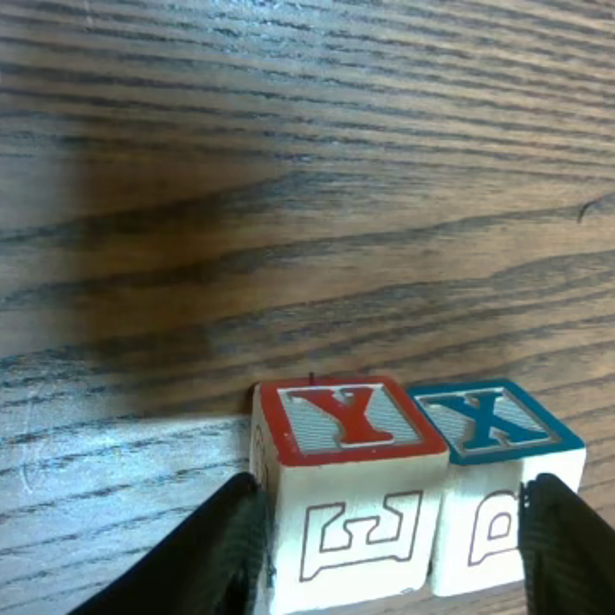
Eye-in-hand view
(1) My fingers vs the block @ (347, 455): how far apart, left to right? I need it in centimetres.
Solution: left: 0.5 cm
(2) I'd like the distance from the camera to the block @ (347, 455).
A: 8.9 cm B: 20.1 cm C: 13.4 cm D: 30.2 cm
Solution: A
